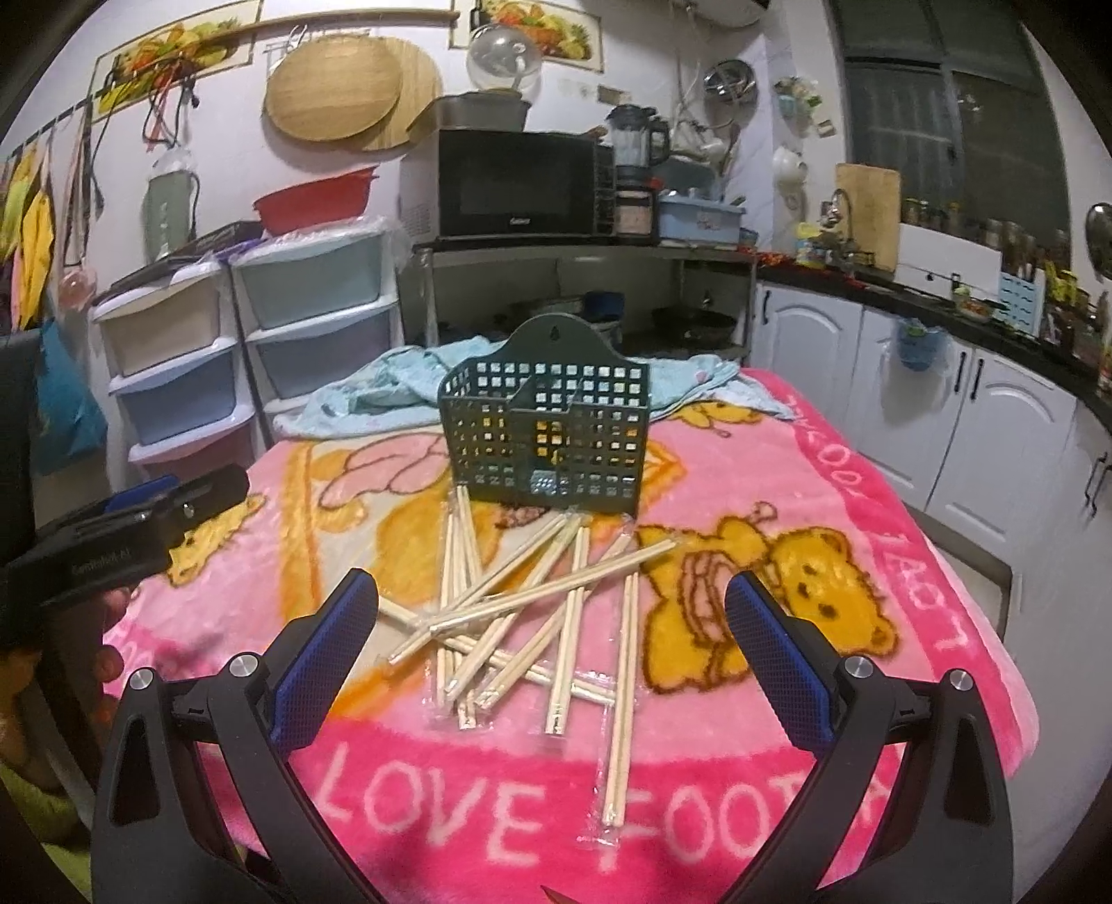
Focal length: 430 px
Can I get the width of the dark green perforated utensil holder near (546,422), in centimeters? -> 17 centimeters
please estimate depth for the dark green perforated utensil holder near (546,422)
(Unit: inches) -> 14 inches
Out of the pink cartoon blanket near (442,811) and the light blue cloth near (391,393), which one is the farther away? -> the light blue cloth
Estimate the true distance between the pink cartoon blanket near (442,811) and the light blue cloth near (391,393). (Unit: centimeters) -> 53 centimeters
